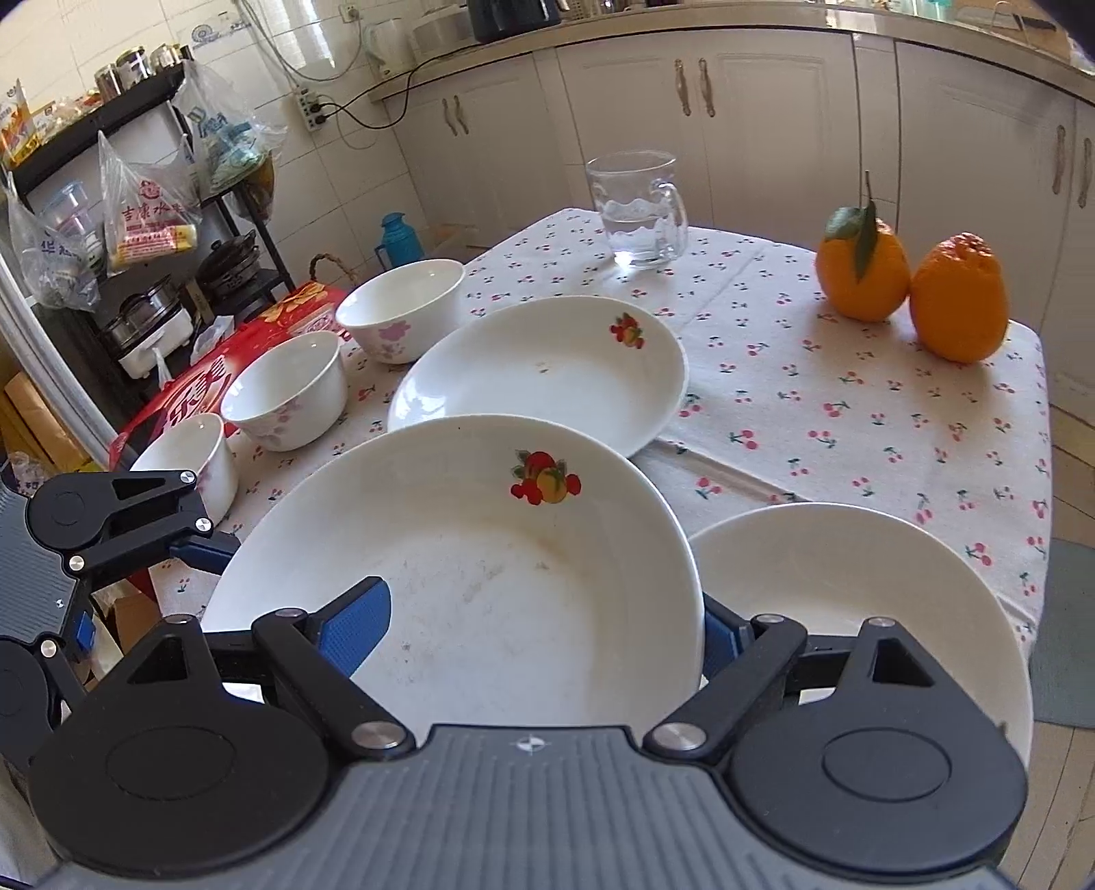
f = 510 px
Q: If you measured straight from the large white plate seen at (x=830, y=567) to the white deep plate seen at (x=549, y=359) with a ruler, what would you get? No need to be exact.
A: 24 cm
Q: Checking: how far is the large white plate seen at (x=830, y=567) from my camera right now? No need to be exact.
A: 19 cm
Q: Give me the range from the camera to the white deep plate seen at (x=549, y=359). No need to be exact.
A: 35 cm
